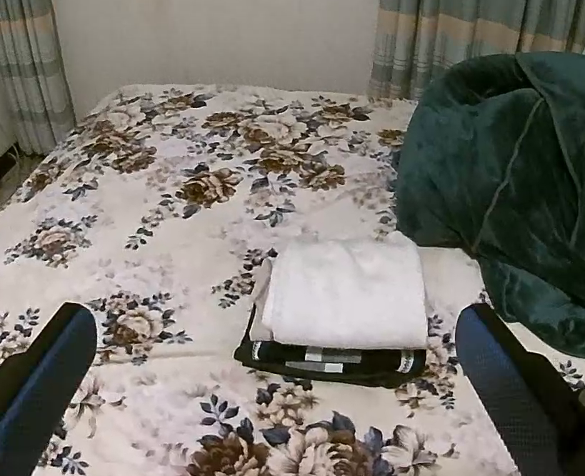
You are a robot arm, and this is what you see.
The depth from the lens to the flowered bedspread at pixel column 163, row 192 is 113 centimetres.
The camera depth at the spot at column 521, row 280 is 87 centimetres.
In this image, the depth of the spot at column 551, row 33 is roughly 136 centimetres.
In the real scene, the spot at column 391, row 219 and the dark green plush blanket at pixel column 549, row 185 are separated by 40 centimetres, point to point.
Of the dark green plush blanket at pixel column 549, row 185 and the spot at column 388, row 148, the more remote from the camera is the spot at column 388, row 148.
